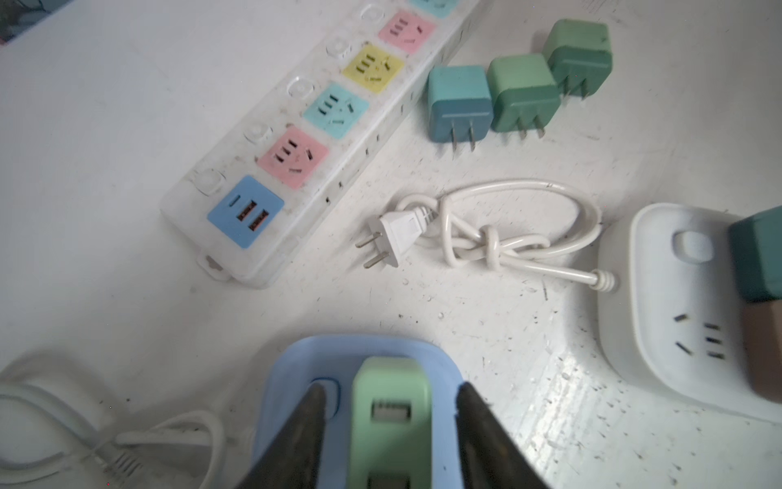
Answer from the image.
Input: The plug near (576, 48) doesn't move. Which way, right or left, does the pale blue socket hub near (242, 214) need to travel in the image to reach it?
Output: Right
Input: With respect to the image's vertical axis, is the plug displaced down or up from the pale blue socket hub?
Output: Up
